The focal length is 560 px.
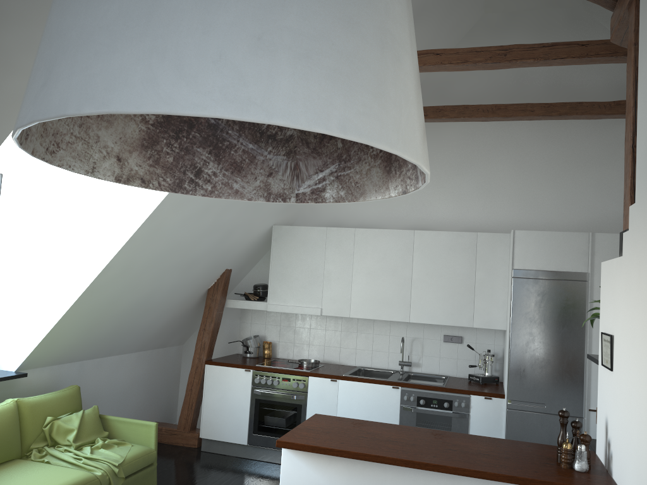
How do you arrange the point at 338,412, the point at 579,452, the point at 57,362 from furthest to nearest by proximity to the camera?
the point at 338,412, the point at 57,362, the point at 579,452

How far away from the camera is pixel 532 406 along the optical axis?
4.79m

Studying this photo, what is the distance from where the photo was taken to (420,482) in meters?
2.83

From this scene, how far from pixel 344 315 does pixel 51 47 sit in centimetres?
502

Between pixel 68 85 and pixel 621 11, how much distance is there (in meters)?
3.23

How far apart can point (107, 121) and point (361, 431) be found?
2635 mm

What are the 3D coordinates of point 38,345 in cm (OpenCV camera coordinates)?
(-216, 78, 424)

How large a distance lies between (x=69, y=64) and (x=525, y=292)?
471 cm

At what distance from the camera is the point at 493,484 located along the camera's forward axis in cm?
274

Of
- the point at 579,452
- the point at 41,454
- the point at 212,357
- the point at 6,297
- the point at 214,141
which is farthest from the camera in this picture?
the point at 212,357

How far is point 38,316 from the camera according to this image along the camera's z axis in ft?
14.0

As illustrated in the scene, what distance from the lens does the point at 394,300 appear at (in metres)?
5.52

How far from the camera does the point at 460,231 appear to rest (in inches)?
230

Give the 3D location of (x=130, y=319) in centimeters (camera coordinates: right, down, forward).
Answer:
(-175, 70, 509)

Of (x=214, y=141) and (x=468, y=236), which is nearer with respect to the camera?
(x=214, y=141)

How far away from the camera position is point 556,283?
4.82 m

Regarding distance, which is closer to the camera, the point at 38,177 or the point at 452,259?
the point at 38,177

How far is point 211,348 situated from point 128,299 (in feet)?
4.64

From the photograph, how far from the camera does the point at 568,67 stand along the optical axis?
570 cm

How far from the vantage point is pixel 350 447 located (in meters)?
2.97

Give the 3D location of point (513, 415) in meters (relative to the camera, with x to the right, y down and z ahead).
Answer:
(1.64, 1.49, 4.83)

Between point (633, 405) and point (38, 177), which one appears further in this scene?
point (38, 177)

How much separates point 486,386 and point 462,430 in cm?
54
